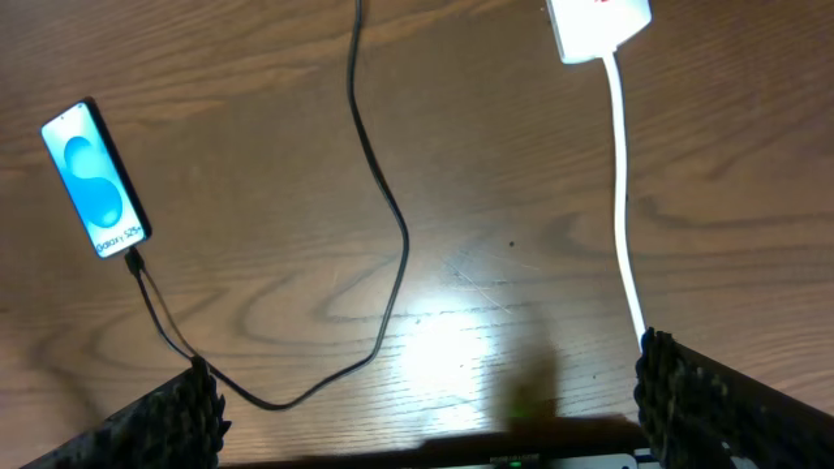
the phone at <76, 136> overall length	15.5 centimeters
